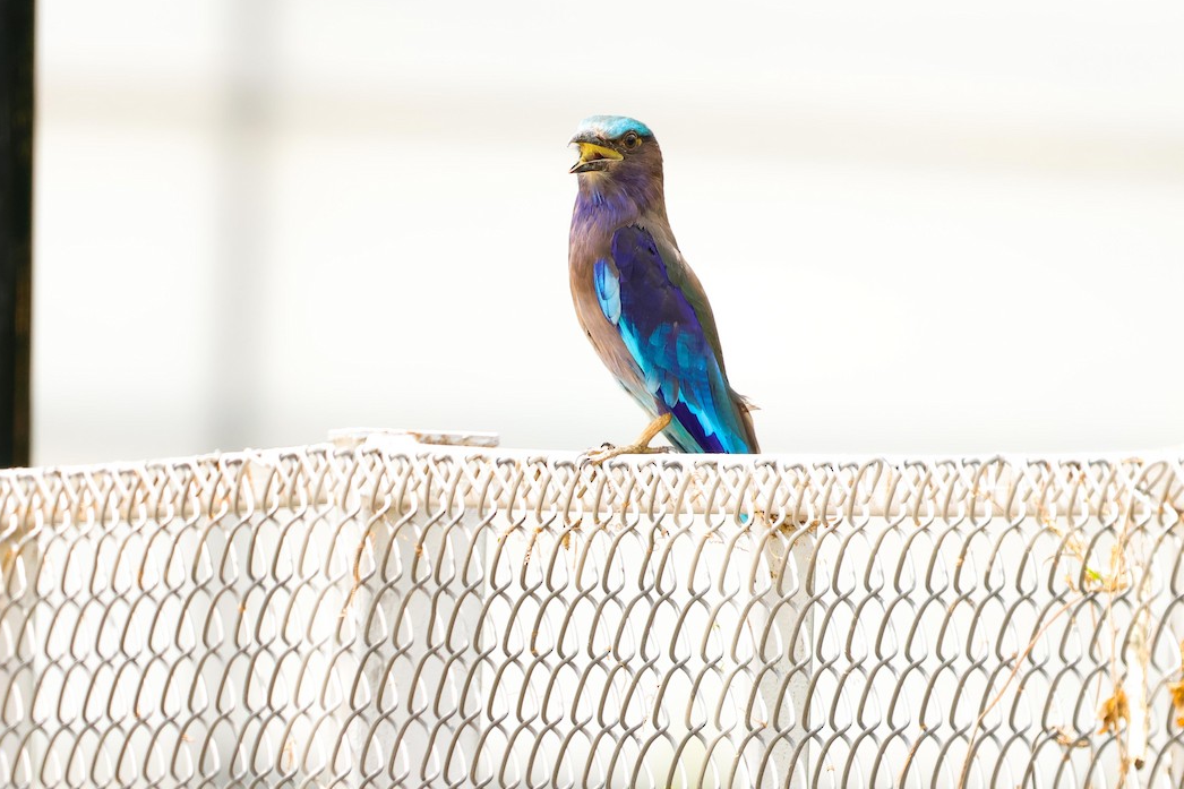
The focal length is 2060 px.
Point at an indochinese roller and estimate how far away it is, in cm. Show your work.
Position in the image: (646, 296)
Edges: (589, 119), (697, 449)
Size in the image = sqrt((697 - 589)^2 + (449 - 119)^2) = 347 px
True size: about 23.0 cm
Distance from the camera = focal length * true size / size in the image = 2060 * 23.0 / 347 = 136.5 cm
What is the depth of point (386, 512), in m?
0.936
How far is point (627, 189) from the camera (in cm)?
138.8
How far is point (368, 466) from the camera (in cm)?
93.6
